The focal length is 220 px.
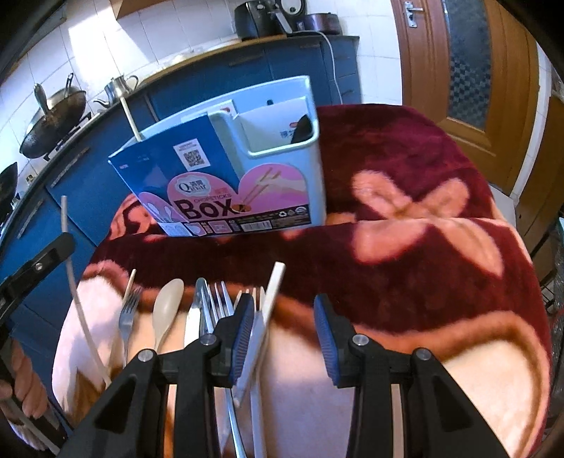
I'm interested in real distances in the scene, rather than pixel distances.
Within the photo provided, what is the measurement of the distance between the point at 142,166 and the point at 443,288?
244mm

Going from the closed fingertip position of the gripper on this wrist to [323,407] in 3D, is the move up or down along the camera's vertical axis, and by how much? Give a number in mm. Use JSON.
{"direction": "down", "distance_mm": 58}

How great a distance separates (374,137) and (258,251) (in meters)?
0.23

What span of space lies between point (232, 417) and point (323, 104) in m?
1.20

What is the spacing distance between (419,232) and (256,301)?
138 millimetres

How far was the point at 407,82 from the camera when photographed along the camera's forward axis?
82.9 centimetres

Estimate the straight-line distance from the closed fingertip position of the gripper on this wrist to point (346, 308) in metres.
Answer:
0.04

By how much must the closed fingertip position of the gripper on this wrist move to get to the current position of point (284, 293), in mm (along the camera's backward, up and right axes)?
(-20, 2, 0)

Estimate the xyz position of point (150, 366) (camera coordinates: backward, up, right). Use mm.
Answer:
(-57, -44, -47)

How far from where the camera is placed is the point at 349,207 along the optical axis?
8.23 inches

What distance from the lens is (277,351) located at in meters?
0.12

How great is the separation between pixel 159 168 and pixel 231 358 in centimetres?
14.2

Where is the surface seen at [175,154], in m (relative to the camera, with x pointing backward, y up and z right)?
(-0.127, 0.063, -0.074)

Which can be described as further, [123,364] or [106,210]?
[106,210]

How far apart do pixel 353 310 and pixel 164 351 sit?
5.72 inches

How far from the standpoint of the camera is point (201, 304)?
6.06 inches

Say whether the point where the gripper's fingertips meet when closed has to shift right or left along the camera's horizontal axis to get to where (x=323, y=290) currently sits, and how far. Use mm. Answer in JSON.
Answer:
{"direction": "right", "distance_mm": 27}

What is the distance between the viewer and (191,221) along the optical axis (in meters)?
0.19

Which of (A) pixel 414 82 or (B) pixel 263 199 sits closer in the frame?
(B) pixel 263 199

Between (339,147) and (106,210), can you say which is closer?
(339,147)

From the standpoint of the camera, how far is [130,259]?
0.22 m

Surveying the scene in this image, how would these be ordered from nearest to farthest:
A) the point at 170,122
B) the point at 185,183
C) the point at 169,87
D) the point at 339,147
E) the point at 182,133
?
the point at 182,133, the point at 185,183, the point at 170,122, the point at 339,147, the point at 169,87

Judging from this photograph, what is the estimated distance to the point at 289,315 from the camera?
0.14 metres

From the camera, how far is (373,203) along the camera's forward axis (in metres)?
0.20

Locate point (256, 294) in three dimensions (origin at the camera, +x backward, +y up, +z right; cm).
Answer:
(-15.4, -3.7, -1.9)

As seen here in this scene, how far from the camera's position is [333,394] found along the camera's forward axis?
101mm

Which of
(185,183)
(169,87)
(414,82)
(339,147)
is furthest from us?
(414,82)
